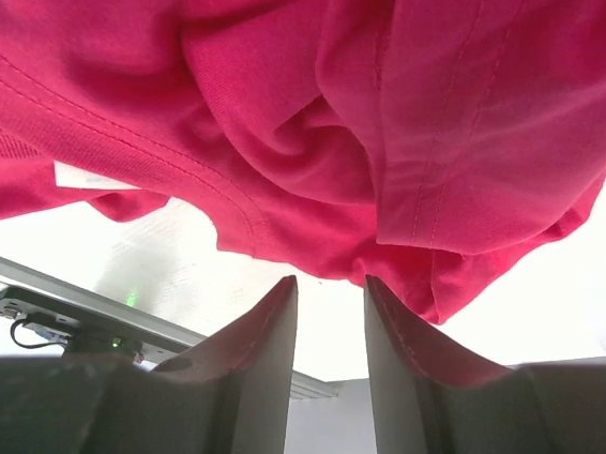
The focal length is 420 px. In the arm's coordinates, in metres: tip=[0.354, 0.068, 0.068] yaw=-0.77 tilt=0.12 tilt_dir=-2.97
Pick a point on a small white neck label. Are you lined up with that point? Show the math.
Small white neck label: at (88, 178)
Spot straight below the gripper: (329, 255)
Offset right in the image: about -0.077 m
Offset up in the image: about 0.035 m
Image right, in the arm's axes = (cos(yaw), sin(yaw)) = (cos(-0.77), sin(-0.77)) = (0.718, -0.696)
Image up, in the arm's axes = (-sin(yaw), cos(yaw)) = (0.696, 0.718)
Move = offset right * image right + offset up * image up = -0.077 * (0.718, -0.696) + 0.035 * (0.696, 0.718) = (-0.031, 0.079) m
Target = tip + move = (0.354, 0.068) + (-0.031, 0.079) = (0.323, 0.147) m
Length of the move = sqrt((-0.031)^2 + 0.079^2) = 0.085 m
Lined up (within 0.02 m)? 0.085 >= 0.02, so no
